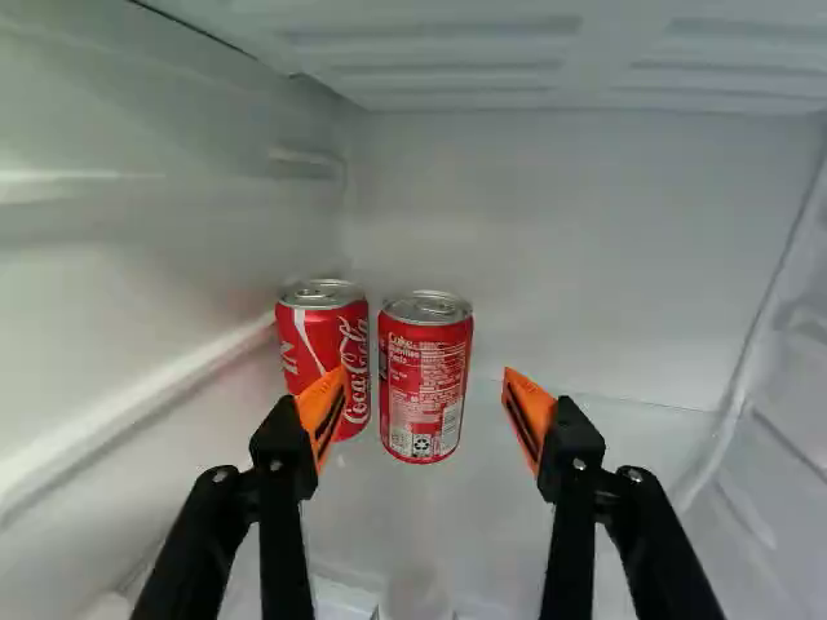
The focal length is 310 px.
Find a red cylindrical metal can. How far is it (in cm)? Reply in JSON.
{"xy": [427, 326], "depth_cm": 16.7}
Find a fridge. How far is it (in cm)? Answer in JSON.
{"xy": [596, 168], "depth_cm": 23.4}
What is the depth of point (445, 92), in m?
0.195
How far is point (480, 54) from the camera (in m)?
0.138
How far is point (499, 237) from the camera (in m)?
0.265
